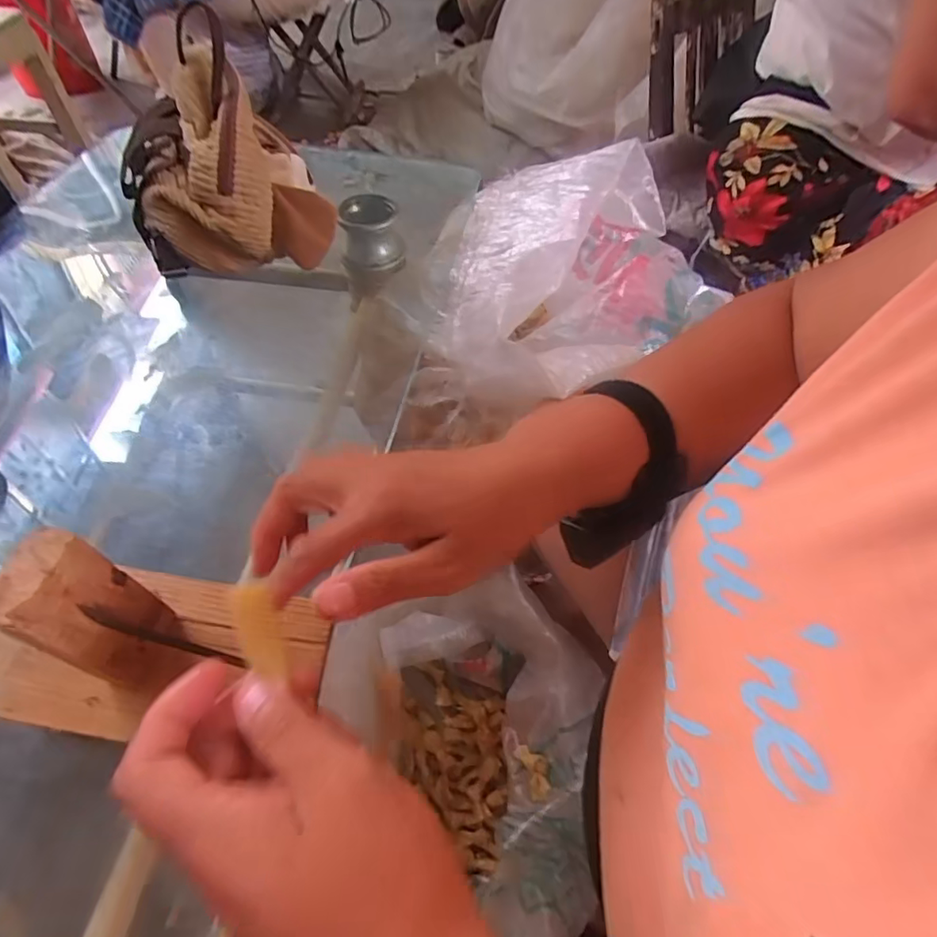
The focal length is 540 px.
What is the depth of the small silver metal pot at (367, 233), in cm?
65.4
